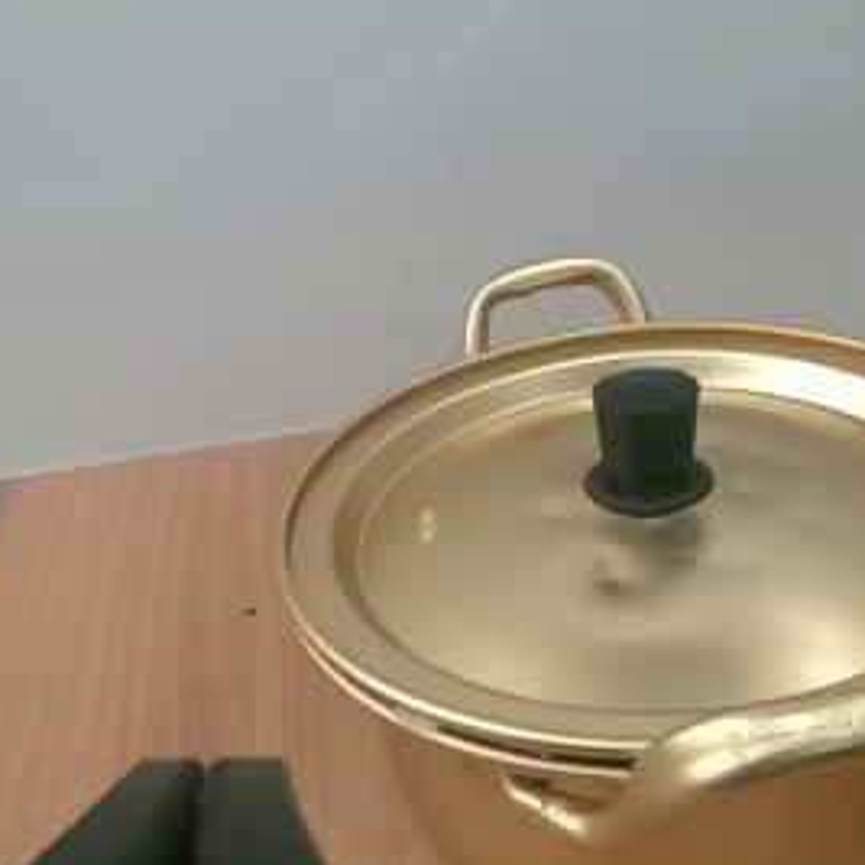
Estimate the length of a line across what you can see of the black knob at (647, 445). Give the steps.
Physical size ≈ 3.3 cm
Edge pixels: (647, 367), (647, 516)
Apparent size = 516 - 367 = 149 px
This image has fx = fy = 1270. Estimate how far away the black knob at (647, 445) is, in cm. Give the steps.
Depth = focal length × physical size / apparent size = 1270 × 3.3 / 149 = 28.1 cm
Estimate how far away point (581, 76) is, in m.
0.436
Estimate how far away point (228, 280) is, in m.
0.472
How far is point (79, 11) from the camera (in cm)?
41.8
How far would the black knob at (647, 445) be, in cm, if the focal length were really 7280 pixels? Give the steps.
Depth = focal length × physical size / apparent size = 7280 × 3.3 / 149 = 161.2 cm
